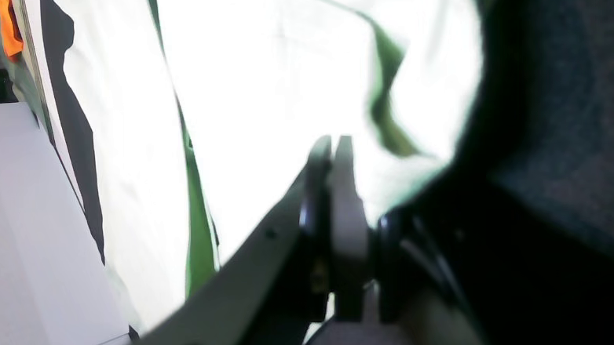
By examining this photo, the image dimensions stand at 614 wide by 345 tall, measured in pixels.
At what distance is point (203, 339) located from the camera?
6.1 cm

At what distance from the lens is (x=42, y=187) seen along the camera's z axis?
2.892 ft

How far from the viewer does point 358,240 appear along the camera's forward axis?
0.295 feet

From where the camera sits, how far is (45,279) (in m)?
0.759

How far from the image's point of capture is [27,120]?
3.247 feet

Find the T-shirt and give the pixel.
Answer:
(298, 60)

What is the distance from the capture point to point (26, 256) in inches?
30.79

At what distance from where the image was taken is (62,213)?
84.6cm

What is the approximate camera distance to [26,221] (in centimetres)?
82.6
